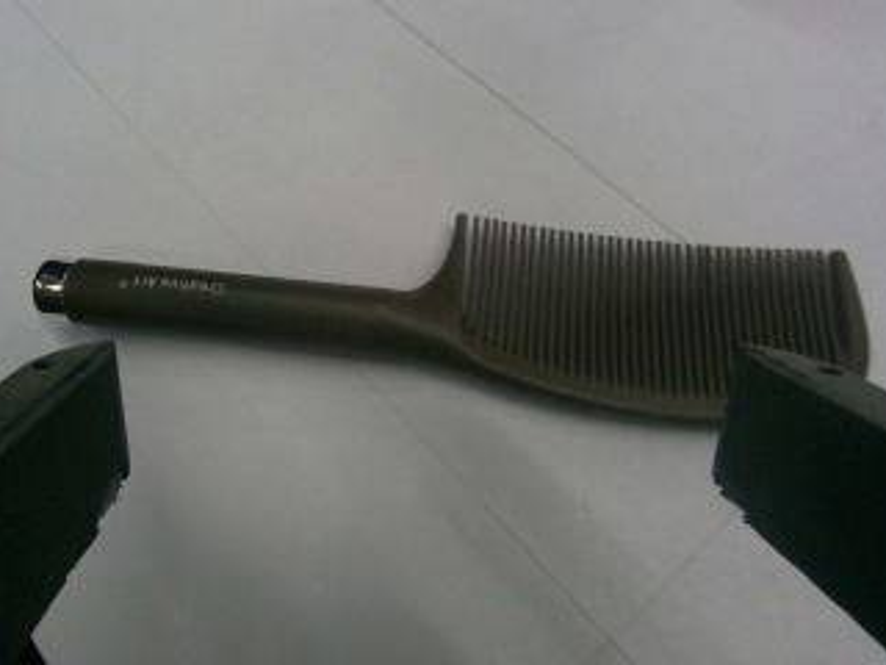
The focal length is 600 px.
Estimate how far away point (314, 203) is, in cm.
18.6
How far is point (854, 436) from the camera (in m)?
0.070
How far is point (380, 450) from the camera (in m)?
0.161
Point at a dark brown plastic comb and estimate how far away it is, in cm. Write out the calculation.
Position in the image: (610, 320)
Edges: (41, 266), (868, 345)
Apparent size = sqrt((868 - 41)**2 + (345 - 266)**2) = 831 px
Physical size ~ 21.8 cm
Depth = focal length * physical size / apparent size = 600 * 21.8 / 831 = 15.7 cm
